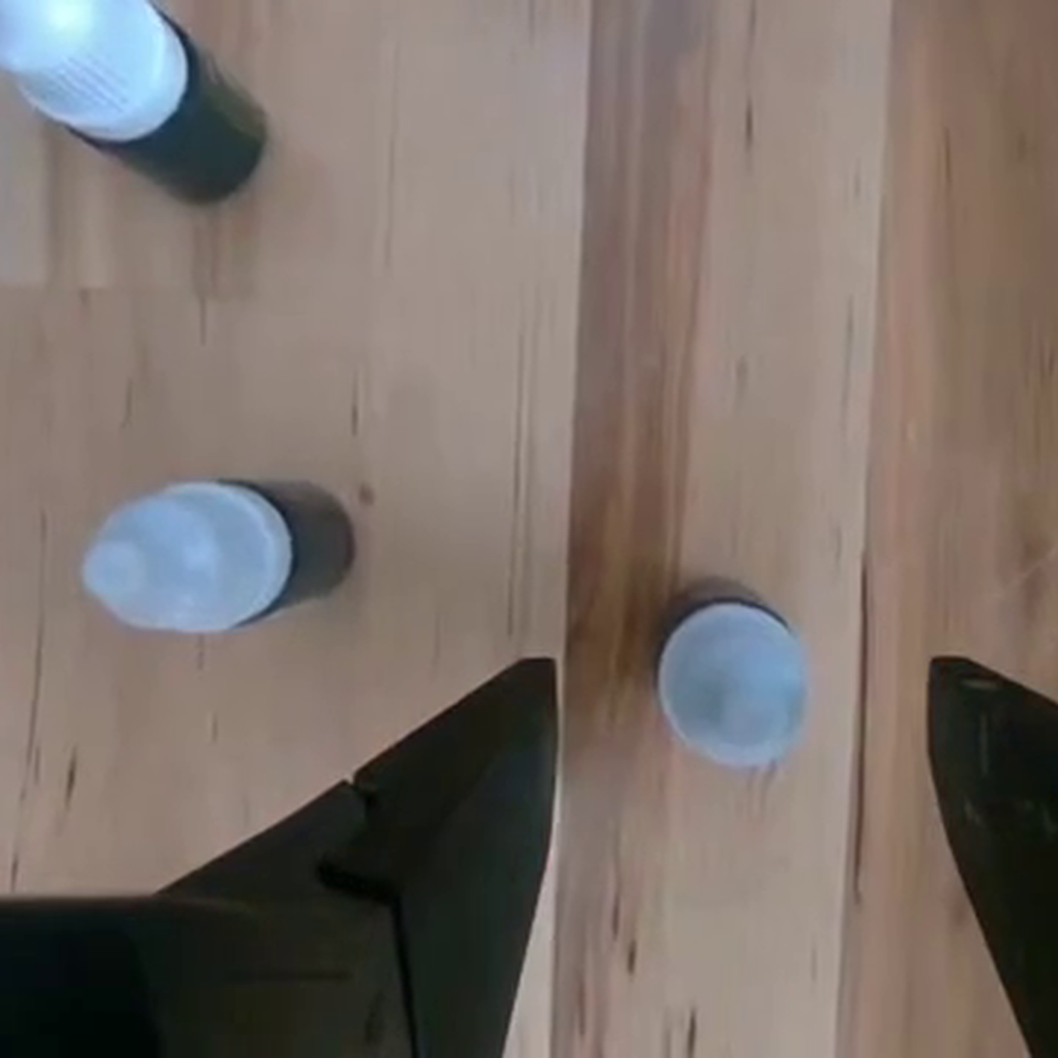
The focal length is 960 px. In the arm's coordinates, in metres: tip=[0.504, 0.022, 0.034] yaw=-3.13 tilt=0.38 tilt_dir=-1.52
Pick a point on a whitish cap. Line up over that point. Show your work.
Whitish cap: at (733, 683)
Where the gripper would land: (749, 695)
Error right in the image: about -0.002 m
Error up in the image: about 0.001 m
Image right, in the arm's axes = (cos(yaw), sin(yaw)) = (cos(-3.13), sin(-3.13)) = (-1.000, -0.012)
Image up, in the arm's axes = (-sin(yaw), cos(yaw)) = (0.012, -1.000)
Move = error right * image right + error up * image up = -0.002 * (-1.000, -0.012) + 0.001 * (0.012, -1.000) = (0.002, -0.001) m
Target = tip + move = (0.504, 0.022) + (0.002, -0.001) = (0.506, 0.021) m
Distance to move = sqrt(0.002^2 + (-0.001)^2) = 0.002 m
Lined up before the move (within 0.02 m)? 0.002 < 0.02, so yes
